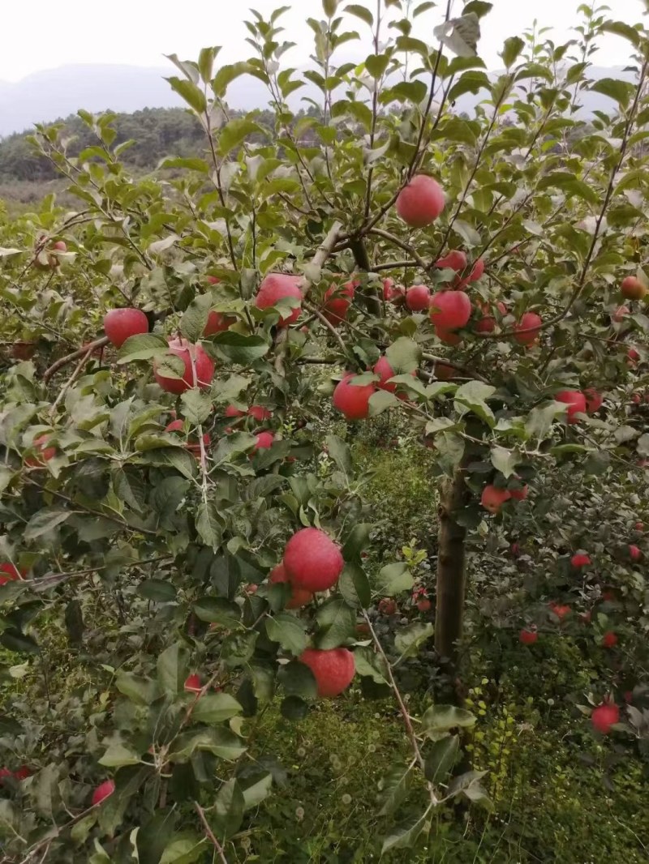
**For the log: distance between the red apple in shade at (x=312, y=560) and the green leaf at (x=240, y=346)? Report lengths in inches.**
That's roughly 11.0in.

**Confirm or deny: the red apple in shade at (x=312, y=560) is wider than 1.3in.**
Yes.

